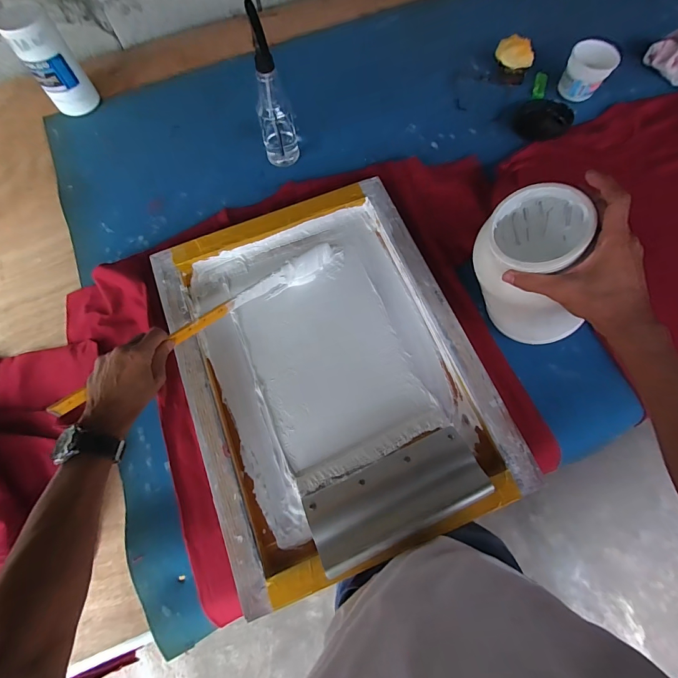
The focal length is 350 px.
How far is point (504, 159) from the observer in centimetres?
72.3

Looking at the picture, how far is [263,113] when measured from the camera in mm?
665

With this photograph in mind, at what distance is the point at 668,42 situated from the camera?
784 millimetres

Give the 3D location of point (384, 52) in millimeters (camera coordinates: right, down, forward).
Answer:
(115, -720, 886)

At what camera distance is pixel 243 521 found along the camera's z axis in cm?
51.2

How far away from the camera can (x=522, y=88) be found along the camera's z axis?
80.6 cm

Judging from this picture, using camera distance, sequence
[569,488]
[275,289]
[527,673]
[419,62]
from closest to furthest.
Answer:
1. [527,673]
2. [275,289]
3. [419,62]
4. [569,488]

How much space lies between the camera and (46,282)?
690mm

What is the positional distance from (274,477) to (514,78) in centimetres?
99.0

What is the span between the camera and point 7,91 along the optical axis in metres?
0.874

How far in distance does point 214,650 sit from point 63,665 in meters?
1.246

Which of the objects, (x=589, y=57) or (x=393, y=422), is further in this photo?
(x=589, y=57)

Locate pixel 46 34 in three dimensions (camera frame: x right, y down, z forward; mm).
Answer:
(-574, -597, 693)

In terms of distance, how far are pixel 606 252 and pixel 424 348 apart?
0.303 metres

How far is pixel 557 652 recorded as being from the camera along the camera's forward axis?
240 mm

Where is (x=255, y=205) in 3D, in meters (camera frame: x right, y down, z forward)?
(-0.165, -0.264, 0.699)

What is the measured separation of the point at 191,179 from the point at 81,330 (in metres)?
0.380

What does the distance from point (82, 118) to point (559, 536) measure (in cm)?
196.0

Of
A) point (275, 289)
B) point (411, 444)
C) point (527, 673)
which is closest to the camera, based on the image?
point (527, 673)

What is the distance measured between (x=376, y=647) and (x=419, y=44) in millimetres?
1144

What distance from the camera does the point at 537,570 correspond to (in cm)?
125.1

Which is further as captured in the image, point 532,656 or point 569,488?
point 569,488

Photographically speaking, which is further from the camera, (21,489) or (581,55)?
(581,55)
